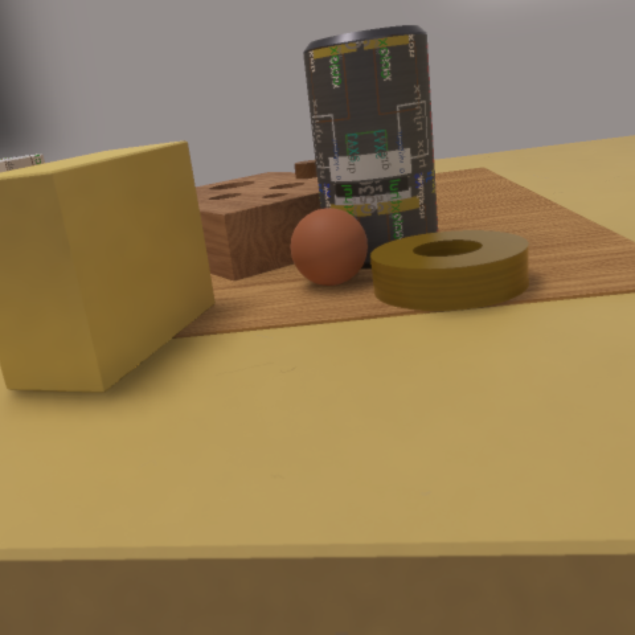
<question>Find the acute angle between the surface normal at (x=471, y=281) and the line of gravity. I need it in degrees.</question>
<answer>90</answer>
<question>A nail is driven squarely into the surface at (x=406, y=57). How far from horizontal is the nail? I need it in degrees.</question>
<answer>0</answer>
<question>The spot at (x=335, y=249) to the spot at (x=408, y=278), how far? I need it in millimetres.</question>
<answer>47</answer>
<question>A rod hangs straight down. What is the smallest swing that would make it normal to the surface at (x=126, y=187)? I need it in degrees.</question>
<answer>90</answer>
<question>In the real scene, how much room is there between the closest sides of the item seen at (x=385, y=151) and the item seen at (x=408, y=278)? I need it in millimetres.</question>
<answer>11</answer>
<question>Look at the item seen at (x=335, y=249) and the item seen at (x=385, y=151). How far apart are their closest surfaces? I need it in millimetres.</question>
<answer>4</answer>
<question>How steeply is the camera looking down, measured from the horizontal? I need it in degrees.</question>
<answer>19</answer>
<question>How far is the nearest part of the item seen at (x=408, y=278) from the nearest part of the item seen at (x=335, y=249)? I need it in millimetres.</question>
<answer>6</answer>
